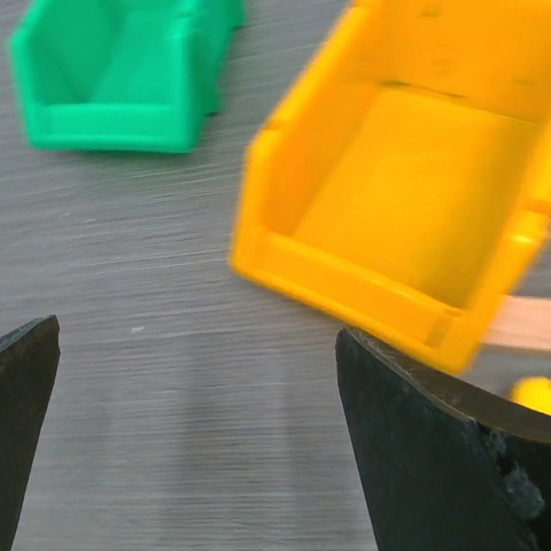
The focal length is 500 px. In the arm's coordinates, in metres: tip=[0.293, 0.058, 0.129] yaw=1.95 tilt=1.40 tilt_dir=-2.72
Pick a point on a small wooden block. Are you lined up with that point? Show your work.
Small wooden block: at (541, 326)
Spot straight below the gripper: (259, 422)
Gap right in the picture ~ 0.135 m
Gap up in the picture ~ 0.033 m
Picture right, in the arm's axes = (cos(yaw), sin(yaw)) = (cos(1.95), sin(1.95)) = (-0.370, 0.929)
Picture up, in the arm's axes = (-sin(yaw), cos(yaw)) = (-0.929, -0.370)
Move = gap right * picture right + gap up * picture up = 0.135 * (-0.370, 0.929) + 0.033 * (-0.929, -0.370) = (-0.081, 0.113) m
New position = tip + move = (0.293, 0.058) + (-0.081, 0.113) = (0.212, 0.171) m
Length of the move = sqrt((-0.081)**2 + 0.113**2) = 0.139 m
Lined up (within 0.02 m)? 0.139 >= 0.02, so no
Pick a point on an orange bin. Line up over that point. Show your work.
Orange bin: at (416, 144)
Spot straight below the gripper: (259, 422)
Gap right in the picture ~ 0.104 m
Gap up in the picture ~ 0.156 m
Picture right, in the arm's axes = (cos(yaw), sin(yaw)) = (cos(1.95), sin(1.95)) = (-0.370, 0.929)
Picture up, in the arm's axes = (-sin(yaw), cos(yaw)) = (-0.929, -0.370)
Move = gap right * picture right + gap up * picture up = 0.104 * (-0.370, 0.929) + 0.156 * (-0.929, -0.370) = (-0.183, 0.039) m
New position = tip + move = (0.293, 0.058) + (-0.183, 0.039) = (0.110, 0.097) m
Length of the move = sqrt((-0.183)**2 + 0.039**2) = 0.187 m
Already lined up (within 0.02 m)? 0.187 >= 0.02, so no
